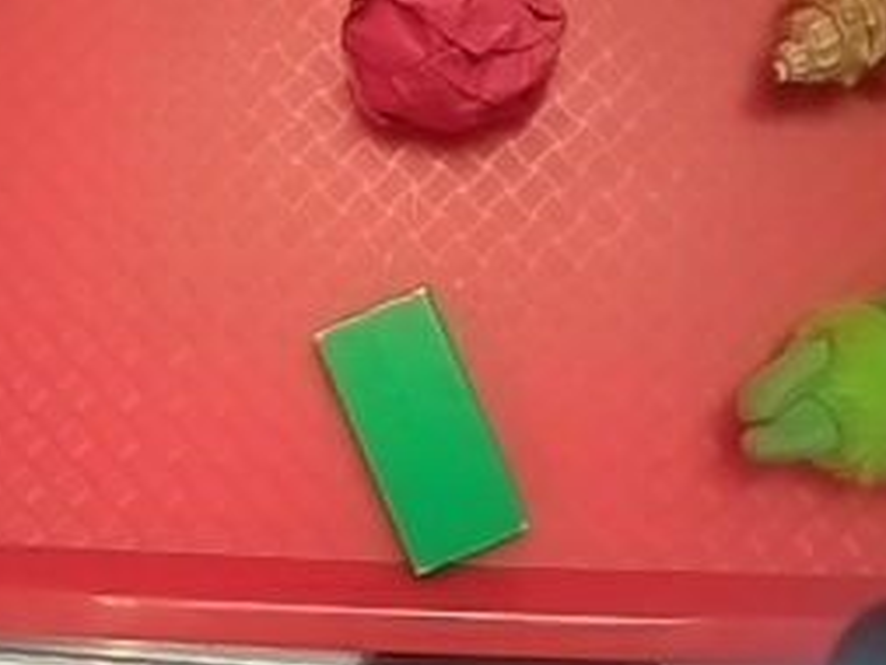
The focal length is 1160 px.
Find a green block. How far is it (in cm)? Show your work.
Pixel: (421, 432)
Edge pixels: (367, 309), (477, 555)
Size in pixels = sqrt((477 - 367)**2 + (555 - 309)**2) = 269 px
Real size ~ 6.6 cm
Depth = focal length * real size / size in pixels = 1160 * 6.6 / 269 = 28.5 cm
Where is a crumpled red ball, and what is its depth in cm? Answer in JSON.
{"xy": [453, 26], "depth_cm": 28.3}
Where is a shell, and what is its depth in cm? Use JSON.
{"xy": [884, 8], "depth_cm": 28.3}
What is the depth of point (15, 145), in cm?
31.0
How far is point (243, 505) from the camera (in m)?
0.298
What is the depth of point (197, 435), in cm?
30.1
